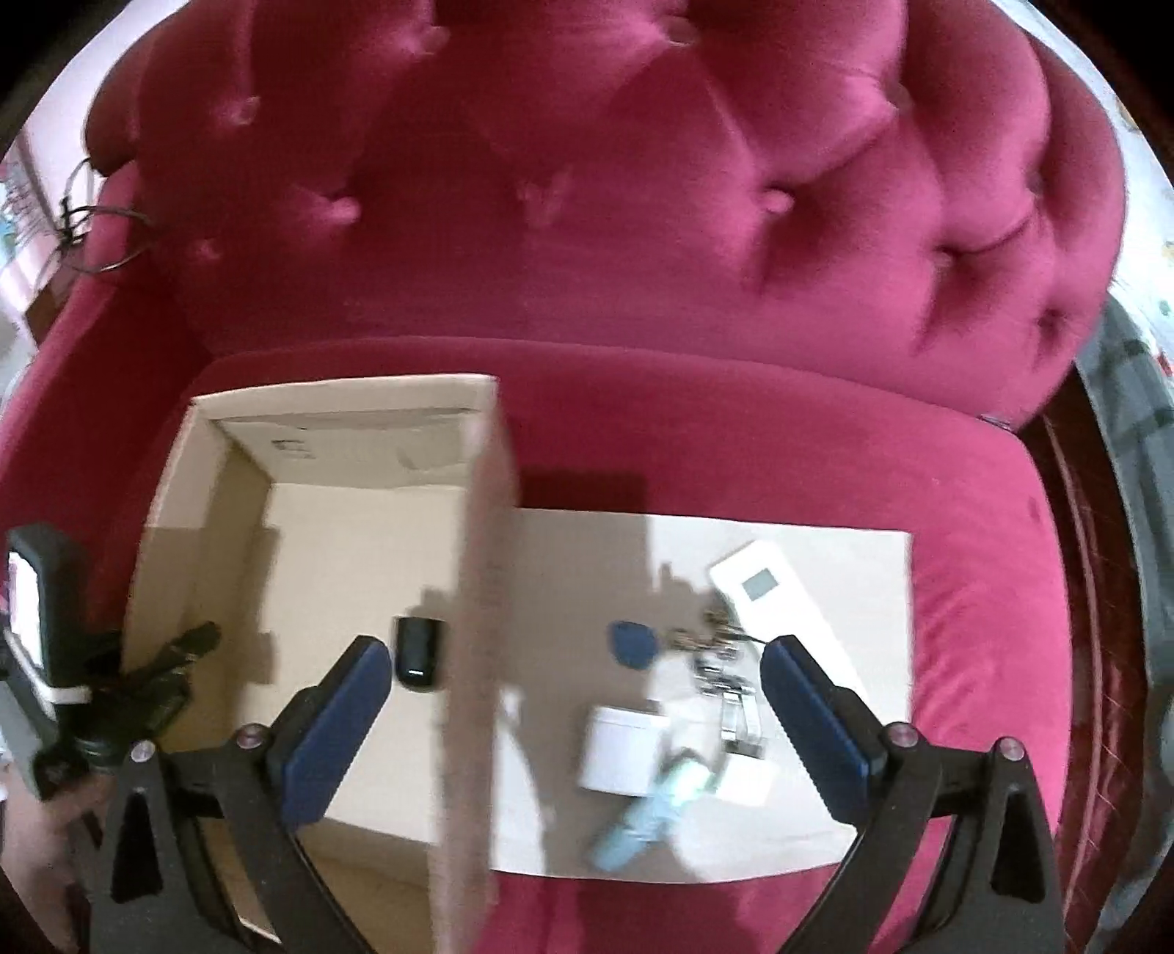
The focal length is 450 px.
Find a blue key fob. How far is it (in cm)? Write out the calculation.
Position in the image: (633, 643)
Opposite edges: (610, 645), (658, 645)
Size in the image = 658 - 610 = 48 px
True size ~ 3.0 cm
Depth = focal length * true size / size in the image = 450 * 3.0 / 48 = 28.1 cm
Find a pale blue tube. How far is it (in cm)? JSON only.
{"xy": [654, 815], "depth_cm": 21.3}
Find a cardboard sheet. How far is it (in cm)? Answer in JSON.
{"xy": [883, 636], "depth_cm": 26.6}
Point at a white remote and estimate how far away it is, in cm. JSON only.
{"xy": [771, 595], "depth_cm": 26.9}
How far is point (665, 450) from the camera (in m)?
0.334
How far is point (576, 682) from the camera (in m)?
0.267
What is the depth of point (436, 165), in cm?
26.2
